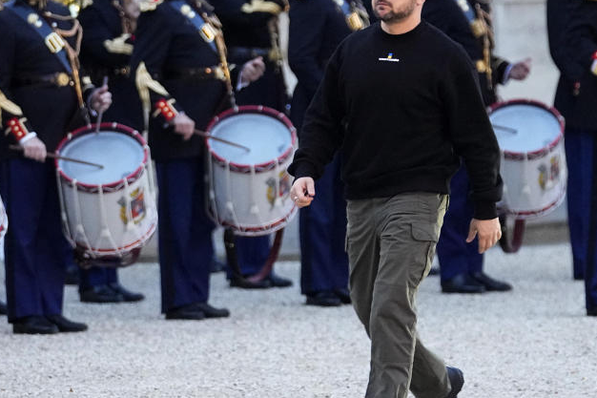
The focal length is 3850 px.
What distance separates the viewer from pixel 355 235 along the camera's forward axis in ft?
41.6

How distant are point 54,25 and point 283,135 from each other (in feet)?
4.66

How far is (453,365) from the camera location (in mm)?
16296

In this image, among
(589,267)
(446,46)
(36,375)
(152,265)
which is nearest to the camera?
(446,46)

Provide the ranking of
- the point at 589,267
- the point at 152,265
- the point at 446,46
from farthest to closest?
the point at 152,265, the point at 589,267, the point at 446,46

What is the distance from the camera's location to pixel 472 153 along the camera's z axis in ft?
40.8

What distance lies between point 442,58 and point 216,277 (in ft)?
36.8

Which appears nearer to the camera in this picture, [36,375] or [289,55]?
[36,375]

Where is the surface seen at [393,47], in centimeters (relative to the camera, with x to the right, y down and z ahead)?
(31, -49, 1246)

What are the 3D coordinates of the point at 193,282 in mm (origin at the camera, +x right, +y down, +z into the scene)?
(-532, 424, 19436)

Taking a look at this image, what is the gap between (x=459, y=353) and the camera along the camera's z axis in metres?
16.9

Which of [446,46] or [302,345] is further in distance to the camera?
[302,345]

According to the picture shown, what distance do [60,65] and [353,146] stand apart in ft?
19.5

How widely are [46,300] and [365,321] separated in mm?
5981

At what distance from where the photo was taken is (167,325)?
19.0 m

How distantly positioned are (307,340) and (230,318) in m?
1.68

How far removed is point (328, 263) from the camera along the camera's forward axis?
2057 cm

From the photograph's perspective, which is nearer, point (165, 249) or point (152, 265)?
point (165, 249)

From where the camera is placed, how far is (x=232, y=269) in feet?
70.4

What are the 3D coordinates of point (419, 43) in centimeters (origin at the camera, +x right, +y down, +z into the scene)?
(39, -50, 1243)

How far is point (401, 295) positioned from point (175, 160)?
7.05m

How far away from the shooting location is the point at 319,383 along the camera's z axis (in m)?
15.5

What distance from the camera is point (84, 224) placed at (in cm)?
1804
